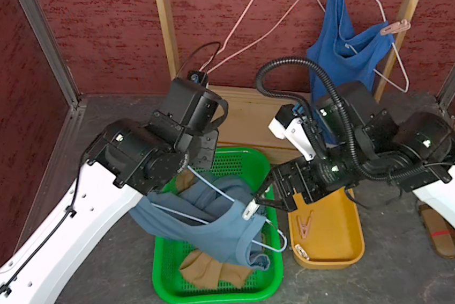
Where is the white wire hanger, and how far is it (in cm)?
(405, 89), 74.4 cm
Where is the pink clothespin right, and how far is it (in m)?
(397, 27), 0.727 m
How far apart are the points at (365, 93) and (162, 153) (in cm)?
25.9
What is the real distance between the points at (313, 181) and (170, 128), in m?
0.216
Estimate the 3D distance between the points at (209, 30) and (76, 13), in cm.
35.7
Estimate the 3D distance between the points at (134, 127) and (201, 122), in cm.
8.7
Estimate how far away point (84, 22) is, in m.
1.061
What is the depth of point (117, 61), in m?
1.160
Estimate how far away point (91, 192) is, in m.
0.424
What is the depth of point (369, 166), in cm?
45.7
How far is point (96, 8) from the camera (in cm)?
102.8
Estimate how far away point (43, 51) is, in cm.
109.5
